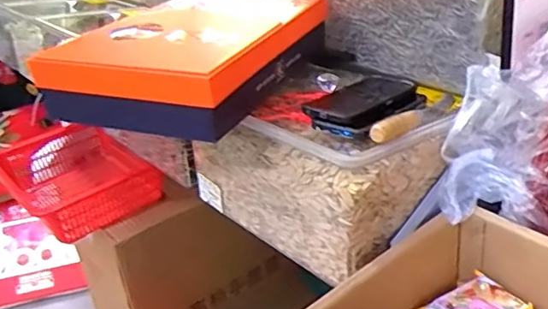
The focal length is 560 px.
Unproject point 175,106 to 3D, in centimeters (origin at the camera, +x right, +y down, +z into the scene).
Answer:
(-11.1, -5.5, 65.0)

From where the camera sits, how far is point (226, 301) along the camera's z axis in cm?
147.1

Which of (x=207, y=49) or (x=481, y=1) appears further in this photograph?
(x=207, y=49)

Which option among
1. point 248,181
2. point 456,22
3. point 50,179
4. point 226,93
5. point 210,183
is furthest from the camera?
point 50,179

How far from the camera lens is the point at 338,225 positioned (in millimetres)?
658

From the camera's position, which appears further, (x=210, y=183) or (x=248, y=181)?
(x=210, y=183)

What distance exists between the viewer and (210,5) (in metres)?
0.913

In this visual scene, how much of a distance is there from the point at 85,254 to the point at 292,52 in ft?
3.945

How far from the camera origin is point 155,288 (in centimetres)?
137.2

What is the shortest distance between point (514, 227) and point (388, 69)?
1.058 feet

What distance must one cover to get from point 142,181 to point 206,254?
0.253 m

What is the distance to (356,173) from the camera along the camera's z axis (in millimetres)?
651

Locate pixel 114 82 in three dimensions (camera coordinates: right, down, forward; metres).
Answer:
(-0.184, -0.084, 0.668)

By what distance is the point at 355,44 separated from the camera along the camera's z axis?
88.7 cm

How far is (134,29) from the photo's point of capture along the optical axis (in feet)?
2.623

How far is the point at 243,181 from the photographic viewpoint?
803mm

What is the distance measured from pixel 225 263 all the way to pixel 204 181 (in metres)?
0.560

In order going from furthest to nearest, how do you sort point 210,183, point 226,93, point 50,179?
1. point 50,179
2. point 210,183
3. point 226,93

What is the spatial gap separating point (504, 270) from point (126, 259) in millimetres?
860

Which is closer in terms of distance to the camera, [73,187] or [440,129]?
[440,129]

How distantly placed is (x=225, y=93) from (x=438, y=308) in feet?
1.158

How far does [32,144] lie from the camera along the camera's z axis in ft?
4.958

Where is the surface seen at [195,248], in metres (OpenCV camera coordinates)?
(-0.181, 0.220, 1.344)
